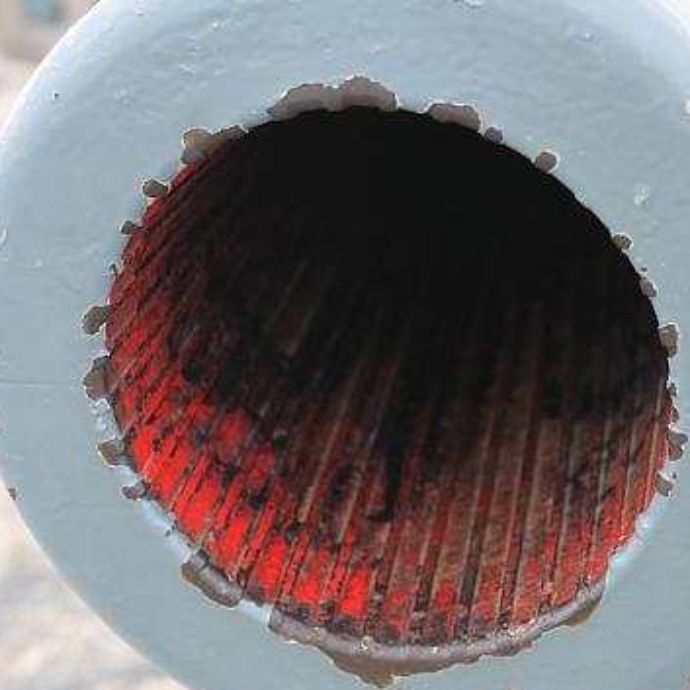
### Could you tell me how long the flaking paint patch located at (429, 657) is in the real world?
Roughly 0.055 m at its longest.

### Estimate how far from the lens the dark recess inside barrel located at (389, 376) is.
About 0.522 m.

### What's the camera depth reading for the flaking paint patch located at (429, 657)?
0.451 m, roughly.

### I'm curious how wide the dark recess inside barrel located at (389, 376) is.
It's about 0.110 m across.

